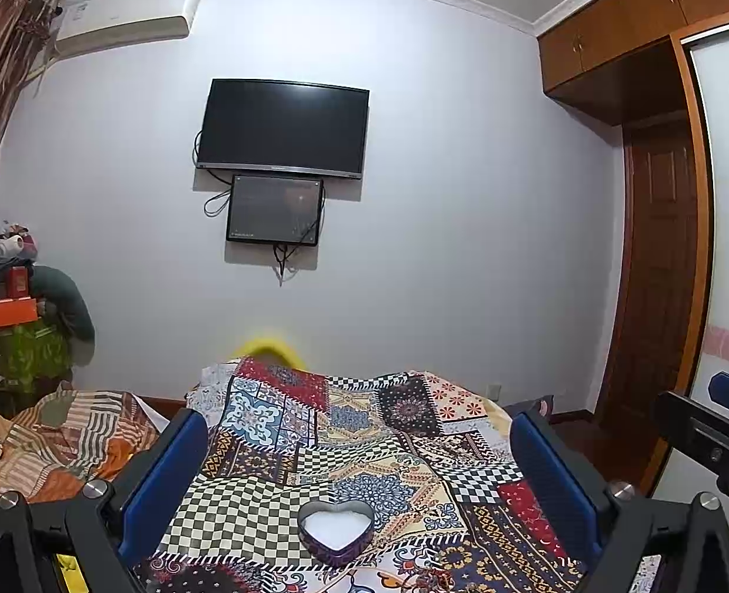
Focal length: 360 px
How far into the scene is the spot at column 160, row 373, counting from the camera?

Roughly 150.9 cm.

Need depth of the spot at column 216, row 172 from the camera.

I'd estimate 145.9 cm.

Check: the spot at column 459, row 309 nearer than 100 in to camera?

yes

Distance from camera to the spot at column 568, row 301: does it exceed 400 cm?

no

